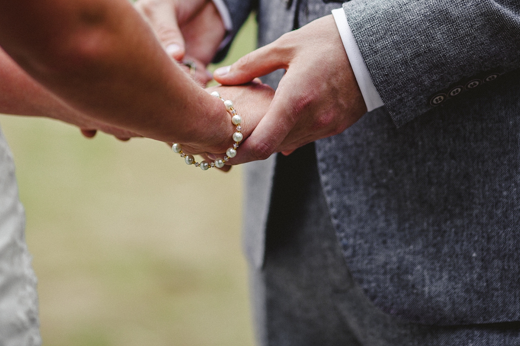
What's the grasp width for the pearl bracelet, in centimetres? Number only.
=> 6.3
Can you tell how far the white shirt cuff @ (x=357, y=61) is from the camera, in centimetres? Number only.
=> 78.1
